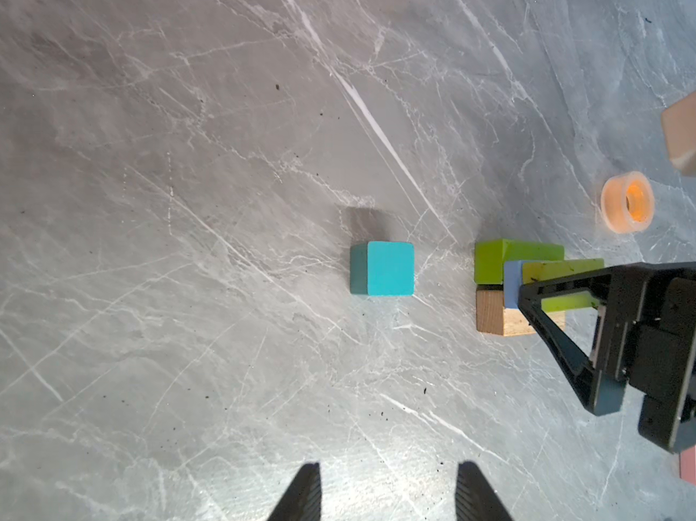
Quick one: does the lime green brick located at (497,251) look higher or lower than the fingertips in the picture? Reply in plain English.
The lime green brick located at (497,251) is higher in the picture.
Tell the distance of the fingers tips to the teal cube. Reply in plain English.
The fingertips are 5.0 in from the teal cube.
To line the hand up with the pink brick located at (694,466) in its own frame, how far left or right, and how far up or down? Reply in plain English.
Move the gripper 12.5 in right and 9.5 in down.
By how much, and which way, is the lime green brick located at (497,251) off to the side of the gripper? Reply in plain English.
Best guess: 3.1 in right.
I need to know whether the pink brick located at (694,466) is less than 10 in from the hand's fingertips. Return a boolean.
false
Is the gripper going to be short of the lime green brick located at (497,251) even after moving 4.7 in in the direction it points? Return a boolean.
true
